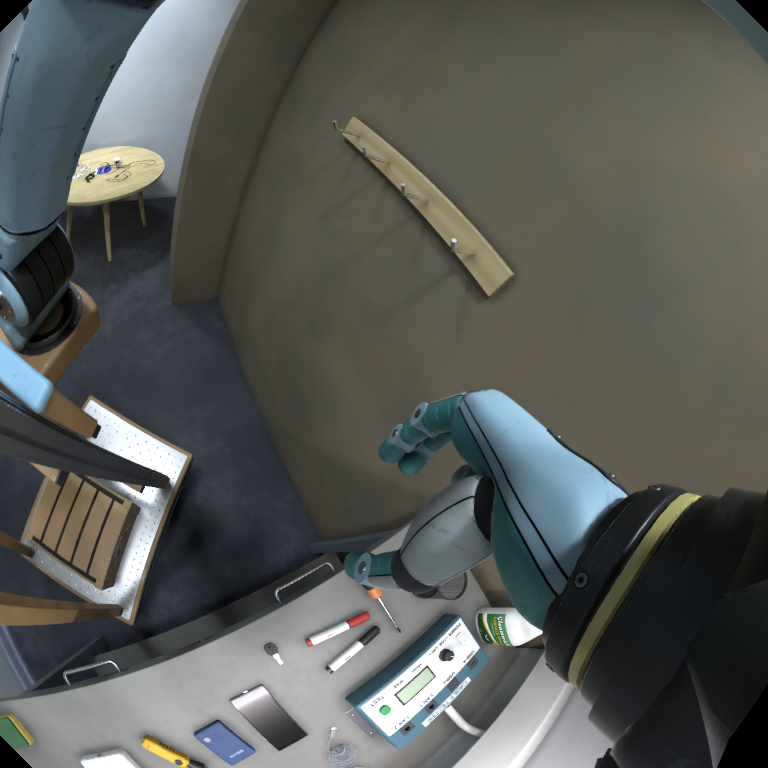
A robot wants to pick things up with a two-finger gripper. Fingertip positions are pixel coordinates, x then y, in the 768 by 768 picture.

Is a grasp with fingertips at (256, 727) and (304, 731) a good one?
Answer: No

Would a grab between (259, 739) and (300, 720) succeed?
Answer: Yes

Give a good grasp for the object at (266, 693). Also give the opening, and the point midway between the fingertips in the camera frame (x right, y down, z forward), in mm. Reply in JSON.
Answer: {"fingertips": [[249, 728], [290, 709]], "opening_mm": 90, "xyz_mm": [-198, 583, 291]}

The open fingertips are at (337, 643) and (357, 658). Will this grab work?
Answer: Yes

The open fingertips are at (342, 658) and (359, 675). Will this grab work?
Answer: No

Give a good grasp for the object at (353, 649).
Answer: [[342, 639], [359, 657]]

